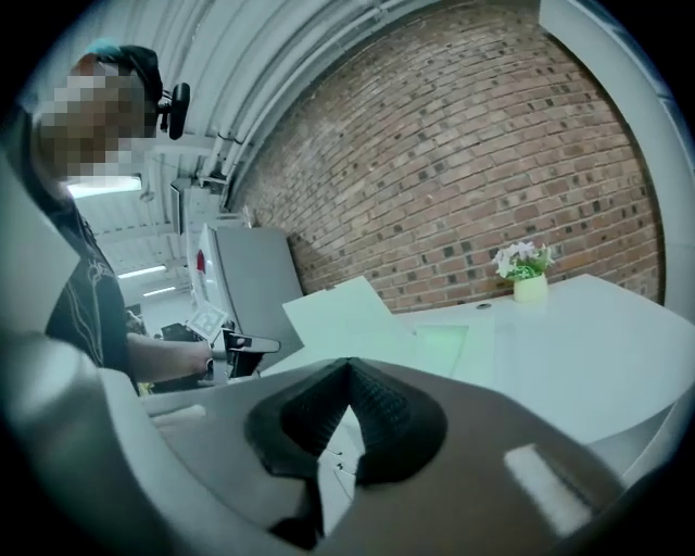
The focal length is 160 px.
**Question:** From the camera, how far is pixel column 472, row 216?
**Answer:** 0.543 metres.

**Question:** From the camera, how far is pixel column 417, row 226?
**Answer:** 0.691 metres.

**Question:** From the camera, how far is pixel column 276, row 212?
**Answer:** 1.313 metres.

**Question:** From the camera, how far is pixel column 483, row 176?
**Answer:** 0.476 metres.

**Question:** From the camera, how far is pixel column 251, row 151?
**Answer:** 1.433 metres.

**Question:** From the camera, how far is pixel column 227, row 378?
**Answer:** 0.249 metres.

